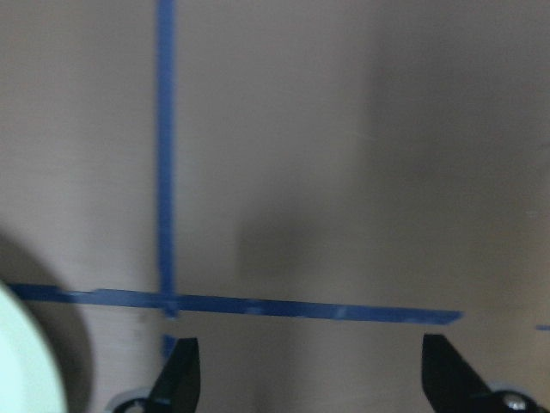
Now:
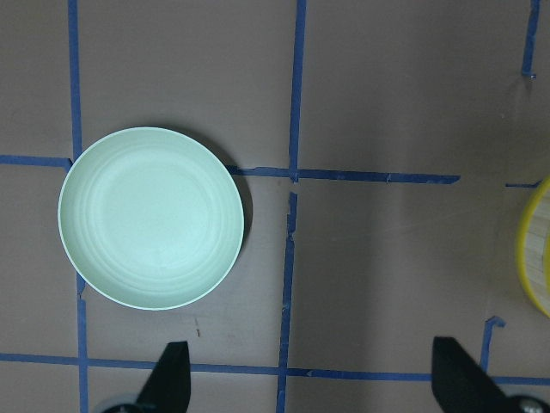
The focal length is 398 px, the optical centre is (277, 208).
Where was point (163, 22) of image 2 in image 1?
out of view
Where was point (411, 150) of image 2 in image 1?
[381, 266]
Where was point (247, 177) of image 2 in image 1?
[78, 306]
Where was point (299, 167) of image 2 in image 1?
[180, 291]
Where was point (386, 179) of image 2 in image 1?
[336, 315]
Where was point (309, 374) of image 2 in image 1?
out of view
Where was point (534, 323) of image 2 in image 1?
out of view
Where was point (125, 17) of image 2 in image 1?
out of view
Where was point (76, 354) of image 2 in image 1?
out of view
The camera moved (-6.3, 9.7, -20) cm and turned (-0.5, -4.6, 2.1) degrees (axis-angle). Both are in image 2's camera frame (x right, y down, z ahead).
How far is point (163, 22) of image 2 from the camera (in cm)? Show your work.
Match in image 1: out of view, so can't triangulate
Depth by eye ≈ 42.7 cm
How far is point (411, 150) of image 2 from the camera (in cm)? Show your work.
Match in image 1: (381, 266)
Lens distortion: small
Corrected for the turn = (381, 266) rotated by (0.5, 4.6, -2.1) degrees = (418, 259)
Parallax in y = 259 - 150 = 109 px
Pixels from centre = 259 - 208 = 51 px
Depth = (focal length · move down - pixels from centre · move ahead) / parallax = (398 · 9.7 - 51 · (-20)) / 109 = (3860.6 - (-1020)) / 109 = 4880.6 / 109 = 44.8 cm
